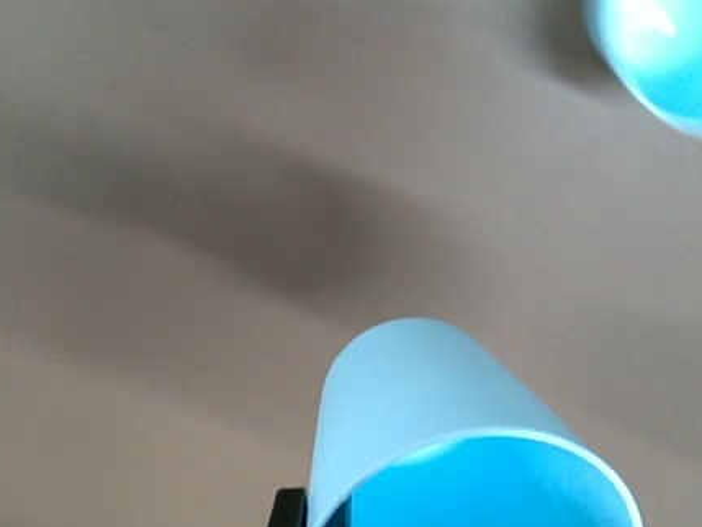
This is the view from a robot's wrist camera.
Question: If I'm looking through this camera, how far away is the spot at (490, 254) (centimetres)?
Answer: 31.3

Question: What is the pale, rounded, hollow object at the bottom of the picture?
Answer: It looks like a light blue plastic cup.

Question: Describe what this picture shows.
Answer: Two light blue cups, one at the bottom and one partly cut off at the top right, are seen against a plain greyish-brown surface with soft shadows, with a small black piece at the bottom edge.

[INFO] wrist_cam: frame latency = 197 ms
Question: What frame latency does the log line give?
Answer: The log line gives a frame latency of 197 ms.

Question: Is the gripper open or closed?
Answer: Can't tell from this view

